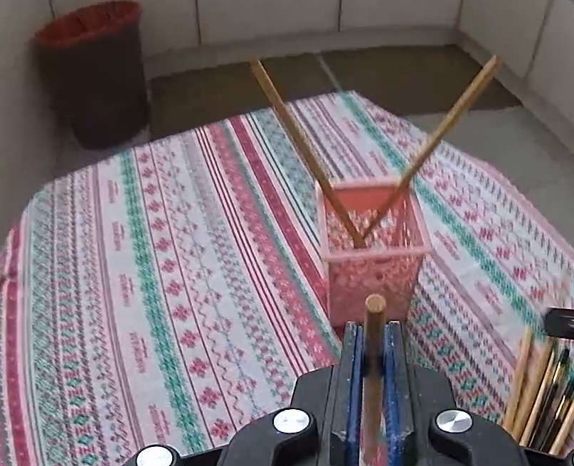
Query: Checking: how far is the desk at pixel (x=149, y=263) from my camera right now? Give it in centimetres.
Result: about 42.7 centimetres
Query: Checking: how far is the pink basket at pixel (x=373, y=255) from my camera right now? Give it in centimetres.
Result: about 29.1 centimetres
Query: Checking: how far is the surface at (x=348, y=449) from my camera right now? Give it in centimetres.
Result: about 8.3 centimetres
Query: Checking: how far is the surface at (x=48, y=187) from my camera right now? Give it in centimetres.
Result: about 51.6 centimetres
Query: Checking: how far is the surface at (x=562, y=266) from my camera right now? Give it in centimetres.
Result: about 39.3 centimetres
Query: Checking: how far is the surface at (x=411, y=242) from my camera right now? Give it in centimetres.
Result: about 32.1 centimetres
